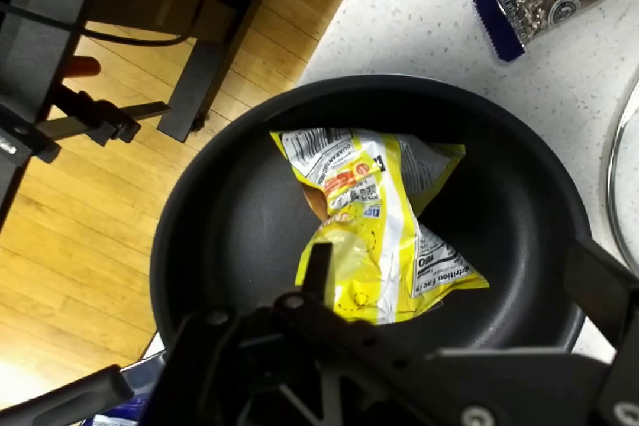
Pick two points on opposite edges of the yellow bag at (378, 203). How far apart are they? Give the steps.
Actual size ≈ 11.3 cm
Edge pixels: (366, 130), (398, 322)
Apparent size = √((398 - 366)² + (322 - 130)²) = 195 px
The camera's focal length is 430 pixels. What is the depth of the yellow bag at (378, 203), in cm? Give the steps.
Distance = focal length · actual size / apparent size = 430 · 11.3 / 195 = 24.9 cm
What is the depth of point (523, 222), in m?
0.315
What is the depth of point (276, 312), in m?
0.110
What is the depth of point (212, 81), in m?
1.042
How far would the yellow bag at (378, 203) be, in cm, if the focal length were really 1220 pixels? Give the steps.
Distance = focal length · actual size / apparent size = 1220 · 11.3 / 195 = 70.7 cm
